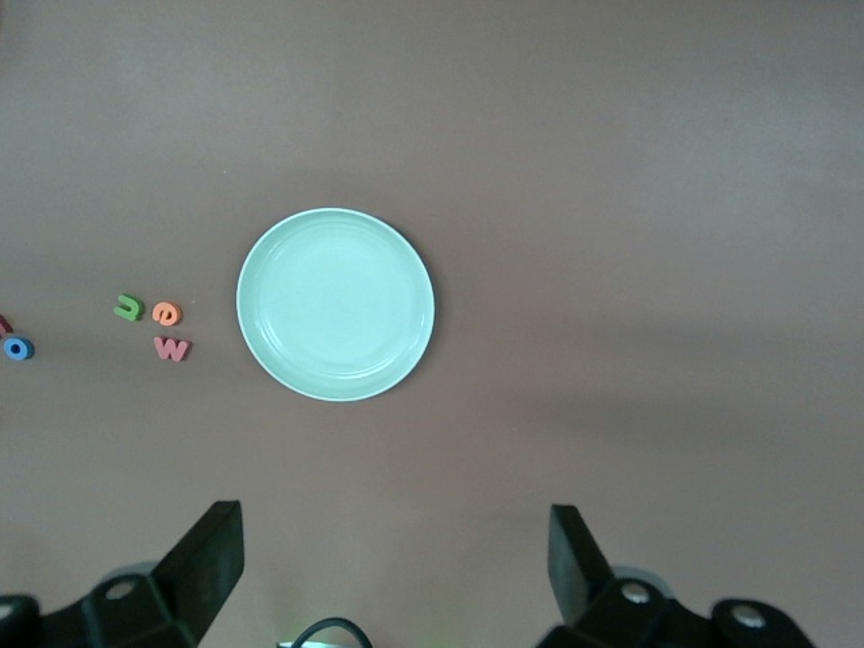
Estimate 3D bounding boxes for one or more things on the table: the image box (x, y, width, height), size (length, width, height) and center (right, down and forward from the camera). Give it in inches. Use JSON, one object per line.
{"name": "turquoise plate", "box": [236, 208, 199, 193], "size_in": [7.8, 7.6, 0.8], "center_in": [-3.9, -0.6, 21.3]}

